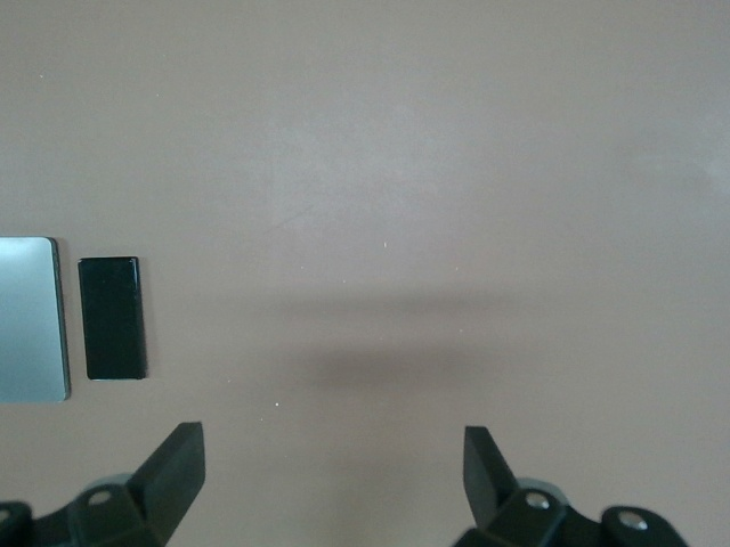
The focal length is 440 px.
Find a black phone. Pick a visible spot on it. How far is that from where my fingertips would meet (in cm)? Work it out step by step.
Where the fingertips would meet: at (338, 435), depth ≈ 16.4 cm
Black phone: at (110, 279), depth ≈ 54.8 cm
Ahead = object depth - fingertip depth = 54.8 - 16.4 = 38.4 cm
Right of the fingertips ≈ -31.2 cm
Down from the fingertips ≈ -5.4 cm
Total distance = √(ahead² + right² + down²) = √(38.4² + (-31.2)² + (-5.4)²) = 49.8 cm
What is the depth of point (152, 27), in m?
0.52
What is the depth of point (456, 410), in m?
0.58
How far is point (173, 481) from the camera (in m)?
0.13
